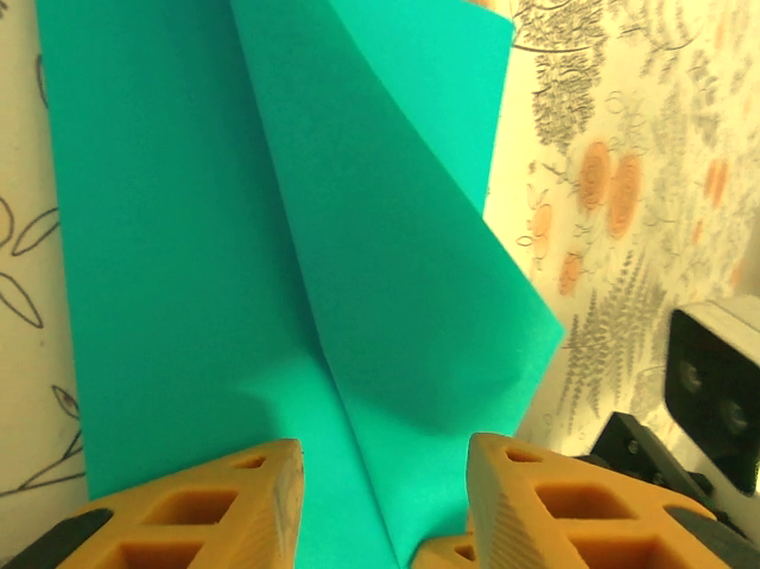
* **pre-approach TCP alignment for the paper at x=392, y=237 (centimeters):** 0 right and 4 up
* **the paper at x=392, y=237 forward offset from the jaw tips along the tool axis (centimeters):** 2
